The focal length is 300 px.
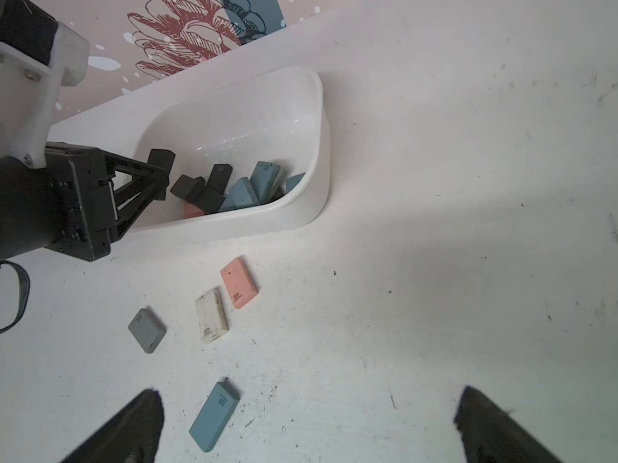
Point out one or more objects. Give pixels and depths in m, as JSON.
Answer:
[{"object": "scuffed white desk", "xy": [483, 199], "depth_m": 0.256}]

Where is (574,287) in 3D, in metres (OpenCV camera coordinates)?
(0.183, 0.036, 0.209)

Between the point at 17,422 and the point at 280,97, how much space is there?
1.560 ft

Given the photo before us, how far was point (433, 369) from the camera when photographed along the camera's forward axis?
22.2 centimetres

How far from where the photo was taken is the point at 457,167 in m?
0.28

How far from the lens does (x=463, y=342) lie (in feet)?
0.72

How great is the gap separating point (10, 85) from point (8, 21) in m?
0.04

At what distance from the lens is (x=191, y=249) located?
14.22 inches

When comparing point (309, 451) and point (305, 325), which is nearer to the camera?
point (309, 451)

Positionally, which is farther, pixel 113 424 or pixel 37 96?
pixel 37 96

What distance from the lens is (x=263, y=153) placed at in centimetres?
37.6

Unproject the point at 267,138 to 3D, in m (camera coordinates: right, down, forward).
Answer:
(-0.053, -0.109, 0.383)

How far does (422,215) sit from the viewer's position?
0.887 ft

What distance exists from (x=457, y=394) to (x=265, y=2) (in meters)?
0.55

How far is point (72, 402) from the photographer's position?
340mm

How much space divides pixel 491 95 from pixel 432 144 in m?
0.07

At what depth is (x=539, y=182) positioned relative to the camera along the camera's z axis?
244 millimetres

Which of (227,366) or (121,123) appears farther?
(121,123)
